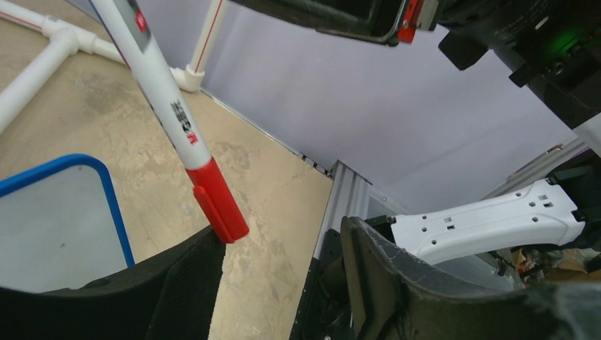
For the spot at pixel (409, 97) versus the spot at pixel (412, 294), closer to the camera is the spot at pixel (412, 294).
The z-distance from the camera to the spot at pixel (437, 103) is 0.551 meters.
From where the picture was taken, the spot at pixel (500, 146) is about 0.568 meters away.
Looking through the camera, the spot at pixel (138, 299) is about 0.066 meters away.
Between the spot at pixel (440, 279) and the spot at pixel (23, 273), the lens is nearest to the spot at pixel (440, 279).
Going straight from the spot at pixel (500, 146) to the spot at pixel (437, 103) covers 0.150 meters.
